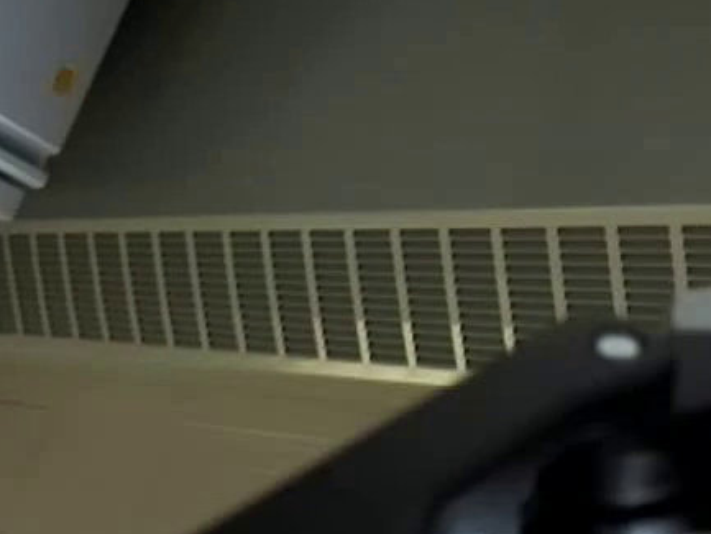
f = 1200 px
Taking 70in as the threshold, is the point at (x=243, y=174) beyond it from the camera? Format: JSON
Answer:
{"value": false}
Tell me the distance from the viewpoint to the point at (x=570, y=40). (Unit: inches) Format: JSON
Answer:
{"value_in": 35.4}
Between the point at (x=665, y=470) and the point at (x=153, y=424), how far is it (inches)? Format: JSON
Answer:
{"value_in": 38.2}
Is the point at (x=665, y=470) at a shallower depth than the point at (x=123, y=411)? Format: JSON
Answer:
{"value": true}
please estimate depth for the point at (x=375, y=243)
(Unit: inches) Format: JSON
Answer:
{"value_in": 35.2}
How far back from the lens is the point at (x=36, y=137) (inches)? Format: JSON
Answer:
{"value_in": 44.2}
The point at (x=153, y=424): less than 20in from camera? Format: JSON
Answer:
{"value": false}
